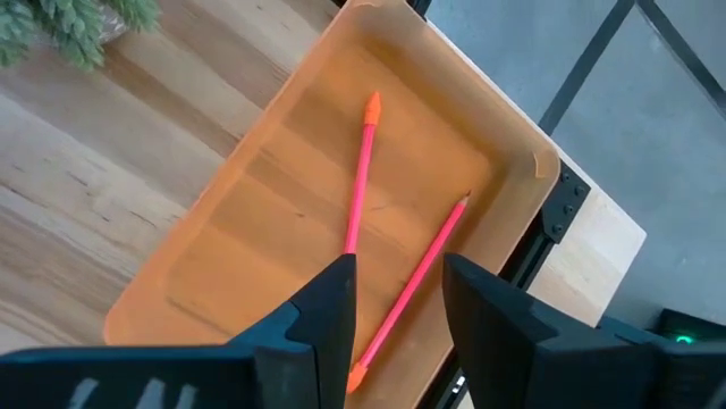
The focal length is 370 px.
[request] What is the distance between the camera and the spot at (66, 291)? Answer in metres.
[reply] 0.236 metres
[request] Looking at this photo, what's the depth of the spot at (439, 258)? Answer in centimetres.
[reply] 31.2 centimetres
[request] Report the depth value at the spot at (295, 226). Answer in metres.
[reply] 0.277 metres
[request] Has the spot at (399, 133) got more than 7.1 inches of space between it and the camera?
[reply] Yes
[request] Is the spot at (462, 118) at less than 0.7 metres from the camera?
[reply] Yes
